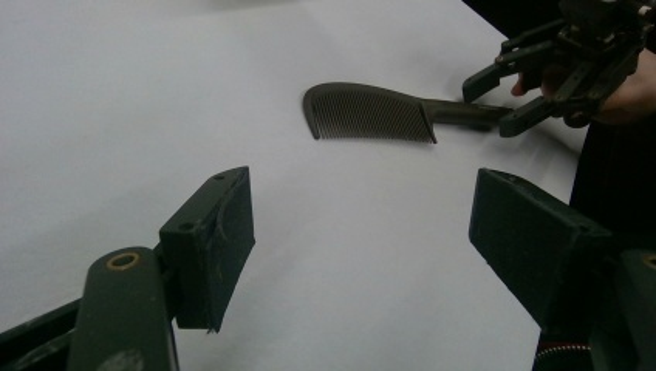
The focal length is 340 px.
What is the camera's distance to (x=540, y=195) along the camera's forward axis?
8.4cm

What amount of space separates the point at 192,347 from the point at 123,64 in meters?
0.158

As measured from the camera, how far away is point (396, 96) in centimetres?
26.9

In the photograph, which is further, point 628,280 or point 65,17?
point 65,17

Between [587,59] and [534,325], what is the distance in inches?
8.84

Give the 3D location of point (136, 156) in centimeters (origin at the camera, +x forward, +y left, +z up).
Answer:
(16.3, 9.3, 1.4)

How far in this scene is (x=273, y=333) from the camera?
5.75 inches

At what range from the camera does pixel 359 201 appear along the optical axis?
20.7 centimetres

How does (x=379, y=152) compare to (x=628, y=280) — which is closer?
(x=628, y=280)

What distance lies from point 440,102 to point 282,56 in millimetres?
136

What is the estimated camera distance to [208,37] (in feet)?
0.756

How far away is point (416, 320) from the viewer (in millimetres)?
179

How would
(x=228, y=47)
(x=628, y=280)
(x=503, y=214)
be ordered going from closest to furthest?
1. (x=628, y=280)
2. (x=503, y=214)
3. (x=228, y=47)

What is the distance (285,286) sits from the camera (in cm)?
15.9

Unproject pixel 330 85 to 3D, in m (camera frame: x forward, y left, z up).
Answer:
(0.248, -0.002, 0.074)

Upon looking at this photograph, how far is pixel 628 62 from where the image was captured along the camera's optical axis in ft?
0.870

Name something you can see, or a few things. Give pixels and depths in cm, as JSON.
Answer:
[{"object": "comb", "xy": [372, 115], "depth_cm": 25.1}]

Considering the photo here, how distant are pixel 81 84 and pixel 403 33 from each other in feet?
1.004
